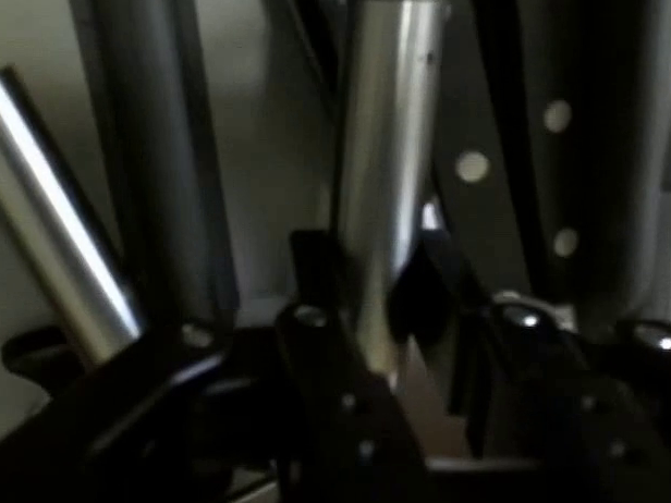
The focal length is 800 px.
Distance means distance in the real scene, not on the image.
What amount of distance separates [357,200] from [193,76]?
48mm

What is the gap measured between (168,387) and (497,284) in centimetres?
11.8

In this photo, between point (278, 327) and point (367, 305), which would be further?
point (367, 305)

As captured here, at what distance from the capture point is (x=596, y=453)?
0.095 meters

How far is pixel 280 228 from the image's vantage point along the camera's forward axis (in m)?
0.202

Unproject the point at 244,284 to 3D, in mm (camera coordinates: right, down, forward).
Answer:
(-24, 9, 206)

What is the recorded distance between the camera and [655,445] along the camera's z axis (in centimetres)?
9.8

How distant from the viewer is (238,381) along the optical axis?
0.118 metres

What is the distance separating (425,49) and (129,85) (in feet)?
0.202

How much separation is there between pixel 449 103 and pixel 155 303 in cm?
8.1

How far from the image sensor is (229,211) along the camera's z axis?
196 millimetres

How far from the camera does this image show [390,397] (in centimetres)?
10.2

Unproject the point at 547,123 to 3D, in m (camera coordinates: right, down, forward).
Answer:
(0.048, -0.030, 0.193)

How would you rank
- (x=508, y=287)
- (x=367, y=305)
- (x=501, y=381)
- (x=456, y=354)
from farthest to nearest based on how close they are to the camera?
(x=508, y=287) → (x=367, y=305) → (x=456, y=354) → (x=501, y=381)

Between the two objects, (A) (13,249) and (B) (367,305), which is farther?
(A) (13,249)

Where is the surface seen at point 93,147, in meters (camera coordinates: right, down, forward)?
(-0.055, -0.024, 0.176)

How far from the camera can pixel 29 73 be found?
0.166m

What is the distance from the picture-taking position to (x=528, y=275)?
21.3cm

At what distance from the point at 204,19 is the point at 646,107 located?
0.324 ft

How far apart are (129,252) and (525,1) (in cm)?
10.5

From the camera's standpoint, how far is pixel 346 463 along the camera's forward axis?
90mm

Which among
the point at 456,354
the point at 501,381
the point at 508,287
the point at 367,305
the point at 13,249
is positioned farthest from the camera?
the point at 508,287

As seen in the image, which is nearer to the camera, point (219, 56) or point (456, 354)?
point (456, 354)
